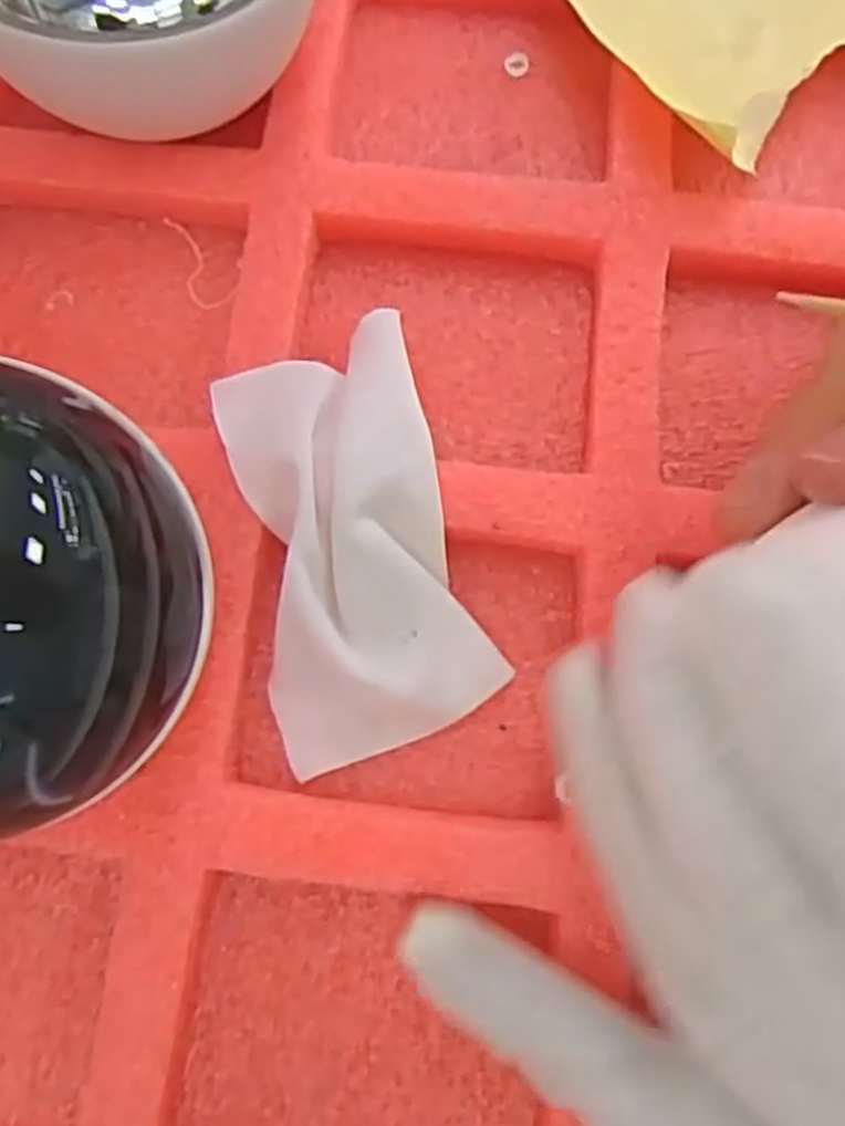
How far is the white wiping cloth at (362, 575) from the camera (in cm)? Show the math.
Opposite edges: (285, 361), (410, 742)
True span ≈ 8.1 cm
Span in the image = √((410 − 285)² + (742 − 361)²) = 401 px
Focal length ≈ 870 px
Depth = focal length × true span ÷ span in the image = 870 × 8.1 ÷ 401 = 17.6 cm
